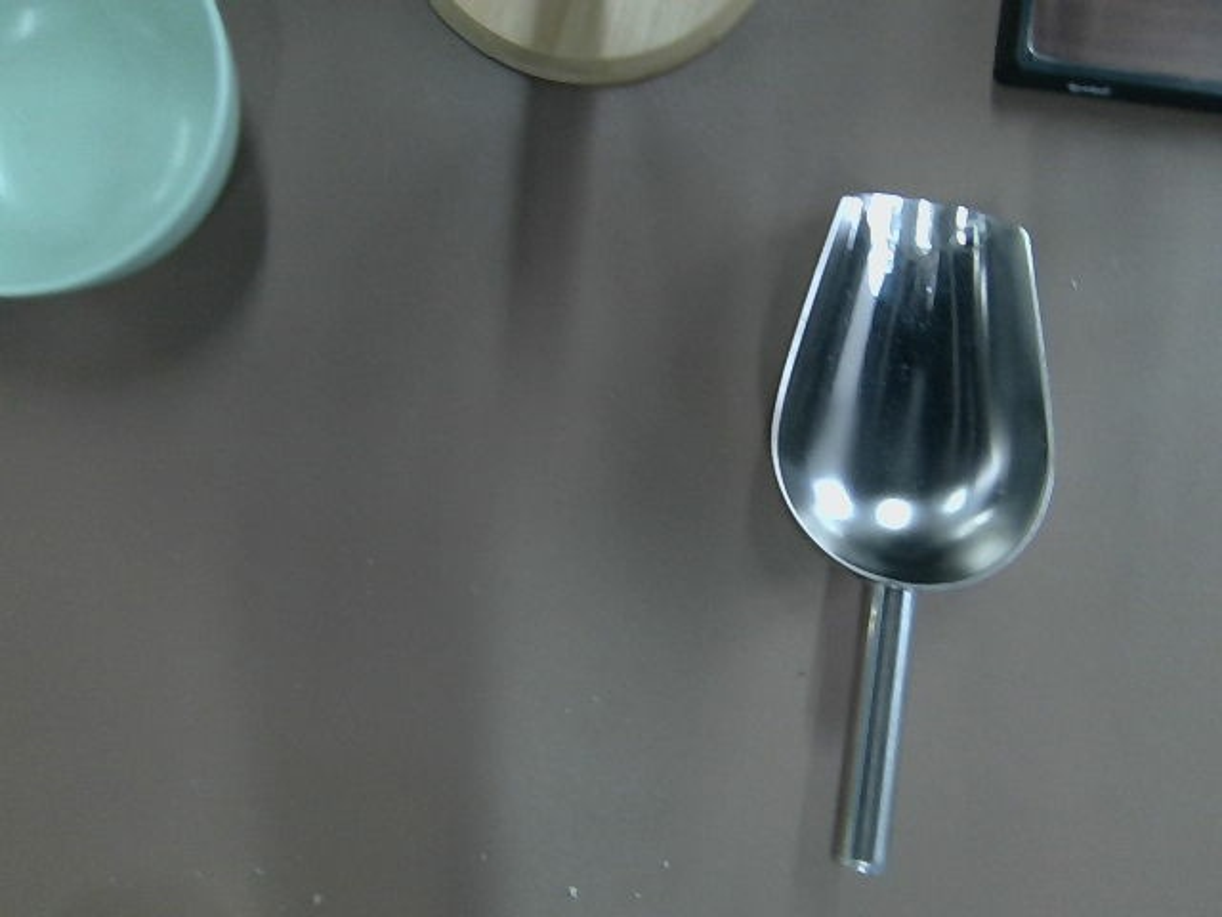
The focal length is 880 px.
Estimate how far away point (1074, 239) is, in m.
0.337
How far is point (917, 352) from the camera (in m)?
0.317
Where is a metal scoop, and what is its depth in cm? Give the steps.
Position in the image: (909, 421)
Endpoints: (806, 533), (1033, 533)
Apparent size = 1033 - 806 = 227 px
True size ≈ 7.6 cm
Depth = focal length × true size / apparent size = 880 × 7.6 / 227 = 29.5 cm
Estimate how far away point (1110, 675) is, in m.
0.342
